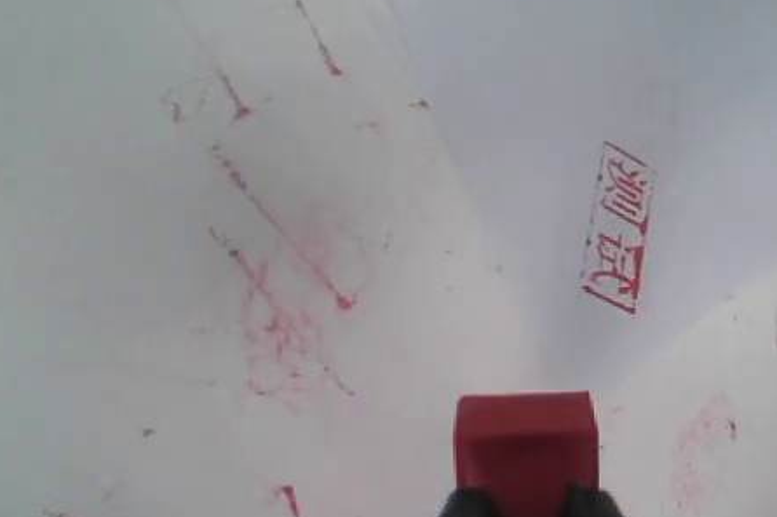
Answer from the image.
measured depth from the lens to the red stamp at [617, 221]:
216 mm.
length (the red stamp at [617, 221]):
40 mm.
